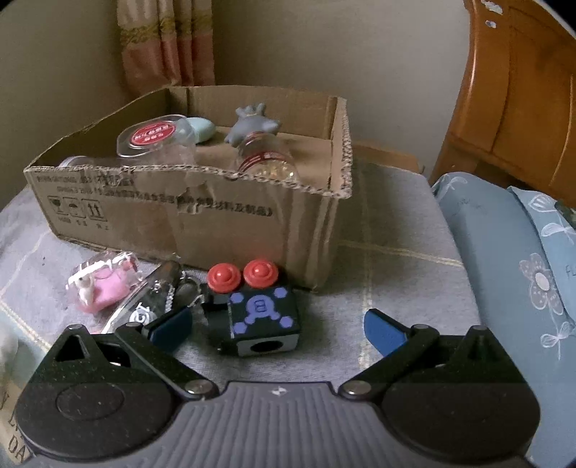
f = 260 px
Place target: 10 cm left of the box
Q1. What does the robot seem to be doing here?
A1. It seems to be reaching to pick up a small dark object in front of the box.

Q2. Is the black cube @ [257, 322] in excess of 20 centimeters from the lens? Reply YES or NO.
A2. NO

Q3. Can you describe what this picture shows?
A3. A black gripper reaches over a cloth-covered surface with several small objects on it, in front of an open brown box holding more items, with a blue cushioned chair to the right.

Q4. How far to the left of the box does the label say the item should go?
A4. The label says it should go 10 cm to the left of the box.

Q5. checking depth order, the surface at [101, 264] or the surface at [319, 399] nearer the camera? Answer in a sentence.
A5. That would be the surface at [319, 399].

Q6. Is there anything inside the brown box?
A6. Yes, several small items.

